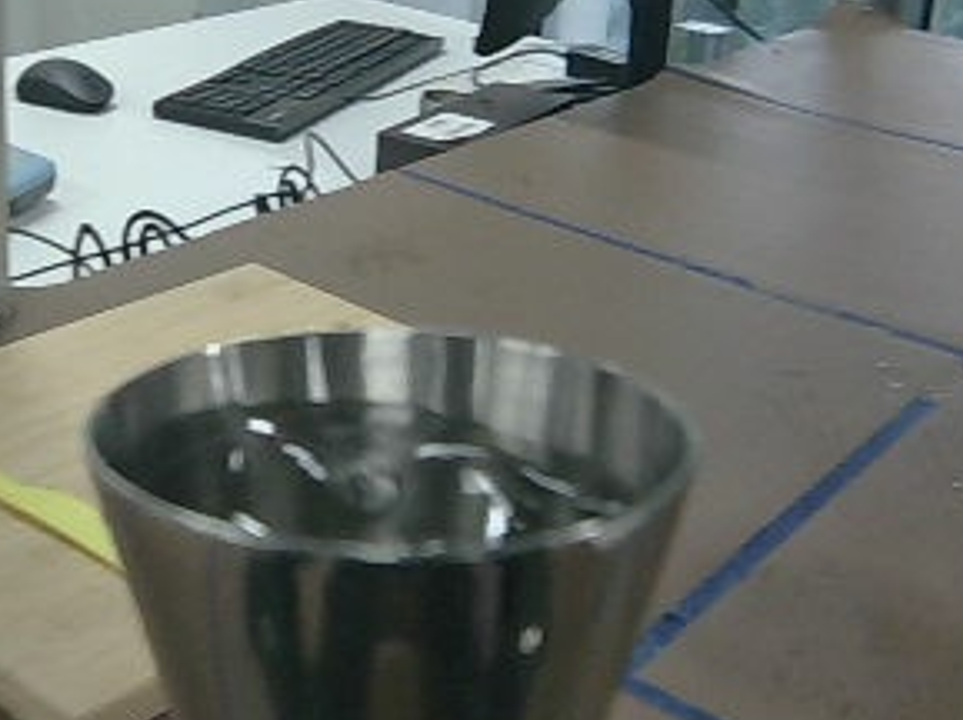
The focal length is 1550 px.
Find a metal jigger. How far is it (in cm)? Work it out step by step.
Location: (294, 578)
Edges: (148, 636), (634, 636)
Apparent span = 634 - 148 = 486 px
Physical span ≈ 7.2 cm
Distance = focal length × physical span / apparent span = 1550 × 7.2 / 486 = 23.0 cm
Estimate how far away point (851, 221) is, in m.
1.04
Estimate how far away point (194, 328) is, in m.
0.79
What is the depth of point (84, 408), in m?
0.70
